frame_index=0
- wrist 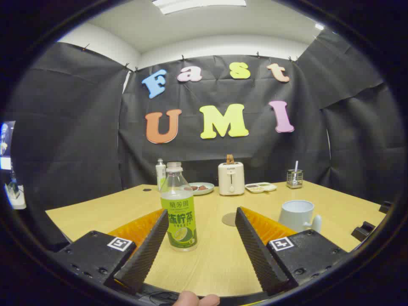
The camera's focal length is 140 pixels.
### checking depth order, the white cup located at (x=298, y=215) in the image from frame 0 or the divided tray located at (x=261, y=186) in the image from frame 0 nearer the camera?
white cup

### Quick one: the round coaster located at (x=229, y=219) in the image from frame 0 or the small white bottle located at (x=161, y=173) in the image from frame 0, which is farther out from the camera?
small white bottle

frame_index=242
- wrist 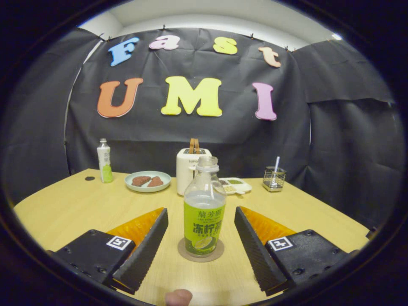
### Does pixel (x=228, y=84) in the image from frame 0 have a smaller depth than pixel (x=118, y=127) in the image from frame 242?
No

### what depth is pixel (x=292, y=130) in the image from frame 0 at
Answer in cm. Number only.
83.4

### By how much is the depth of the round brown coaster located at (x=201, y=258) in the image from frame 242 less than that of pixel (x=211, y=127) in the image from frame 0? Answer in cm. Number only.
77.7

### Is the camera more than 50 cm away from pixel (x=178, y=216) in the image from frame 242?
No

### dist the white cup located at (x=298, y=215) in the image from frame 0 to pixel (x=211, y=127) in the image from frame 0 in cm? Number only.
83.4

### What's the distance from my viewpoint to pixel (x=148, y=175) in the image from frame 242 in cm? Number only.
58.7

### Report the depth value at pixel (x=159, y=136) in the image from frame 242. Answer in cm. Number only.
67.9

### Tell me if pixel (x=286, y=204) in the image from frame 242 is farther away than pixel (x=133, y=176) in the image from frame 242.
No

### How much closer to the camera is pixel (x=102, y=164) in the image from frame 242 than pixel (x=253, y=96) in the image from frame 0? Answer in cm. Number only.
48.2

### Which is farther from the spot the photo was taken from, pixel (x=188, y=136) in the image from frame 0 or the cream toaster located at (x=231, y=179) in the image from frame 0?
pixel (x=188, y=136) in the image from frame 0

